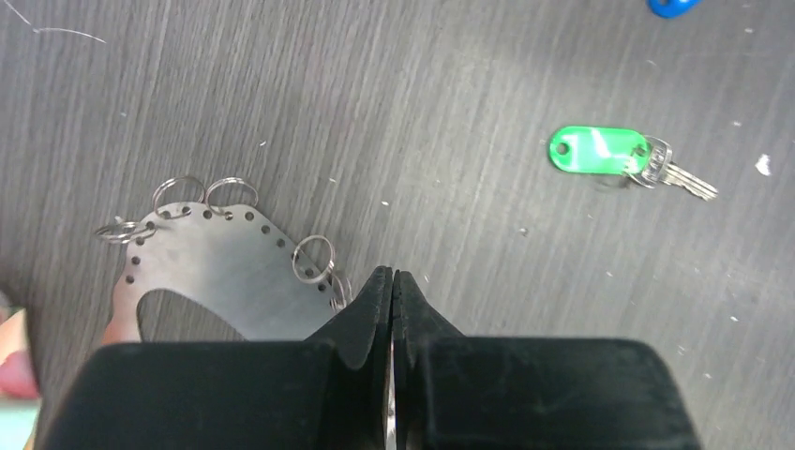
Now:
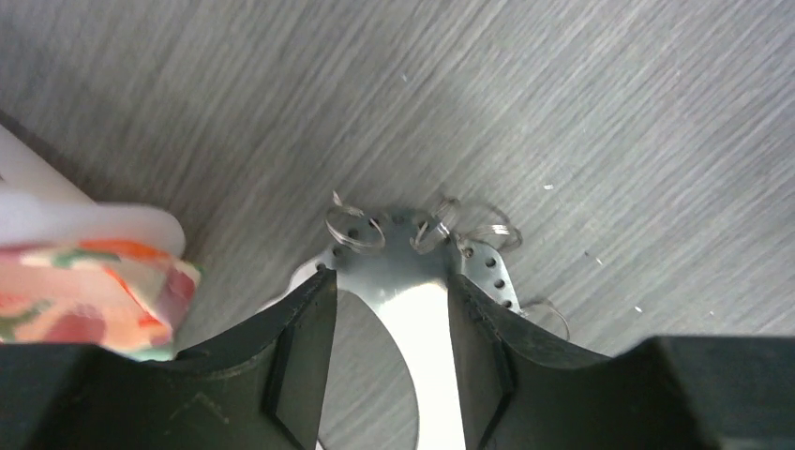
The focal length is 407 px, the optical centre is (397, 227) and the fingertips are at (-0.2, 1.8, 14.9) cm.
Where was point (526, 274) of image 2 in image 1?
[287, 213]
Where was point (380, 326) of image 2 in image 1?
[201, 308]
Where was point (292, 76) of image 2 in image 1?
[46, 145]
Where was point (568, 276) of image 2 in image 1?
[318, 202]
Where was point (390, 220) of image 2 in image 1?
[161, 219]
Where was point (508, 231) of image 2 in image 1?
[247, 187]
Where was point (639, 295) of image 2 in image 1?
[378, 192]
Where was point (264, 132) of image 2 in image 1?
[44, 194]
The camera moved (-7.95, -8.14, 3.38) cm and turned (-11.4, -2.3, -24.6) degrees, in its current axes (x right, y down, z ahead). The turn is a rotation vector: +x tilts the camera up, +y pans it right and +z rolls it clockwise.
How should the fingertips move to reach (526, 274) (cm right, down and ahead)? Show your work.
Match in image 1: (287, 213)
Lens distortion: small
Without the rotation = (287, 213) rotated by (11.4, 2.3, 24.6) degrees = (334, 90)
Shift in x = 334 − 526 = -192 px
Pixels from centre = 334 − 397 = -63 px
Depth = (focal length × move right − pixels from centre × move ahead) ÷ shift = (407 × (-7.95) − (-63) × 3.38) ÷ (-192) = (-3235.65 − (-212.94)) ÷ (-192) = -3022.71 ÷ (-192) = 15.7 cm
Right of the camera = (x − centre x) × depth ÷ focal length = (526 − 397) × 15.7 ÷ 407 = 5.0 cm
Down from the camera = (y − centre y) × depth ÷ focal length = (274 − 227) × 15.7 ÷ 407 = 1.8 cm
From the fingertips = (right, down, depth) − fingertips = (5.0, 1.8, 15.7) − (-0.2, 1.8, 14.9) = (5.2, 0.0, 0.8) cm
Would closing now pinch that exact spot? no
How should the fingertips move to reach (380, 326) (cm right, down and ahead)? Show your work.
Match in image 1: (201, 308)
Lens distortion: small
Without the rotation = (201, 308) rotated by (11.4, 2.3, 24.6) degrees = (222, 144)
Shift in y = 144 − 326 = -182 px
Pixels from centre = 144 − 227 = -83 px
Depth = (focal length × move down − pixels from centre × move ahead) ÷ shift = (407 × (-8.14) − (-83) × 3.38) ÷ (-182) = (-3312.98 − (-280.54)) ÷ (-182) = -3032.44 ÷ (-182) = 16.7 cm
Right of the camera = (x − centre x) × depth ÷ focal length = (380 − 397) × 16.7 ÷ 407 = -0.7 cm
Down from the camera = (y − centre y) × depth ÷ focal length = (326 − 227) × 16.7 ÷ 407 = 4.1 cm
From the fingertips = (right, down, depth) − fingertips = (-0.7, 4.1, 16.7) − (-0.2, 1.8, 14.9) = (-0.5, 2.3, 1.8) cm
Would closing now pinch that exact spot? no
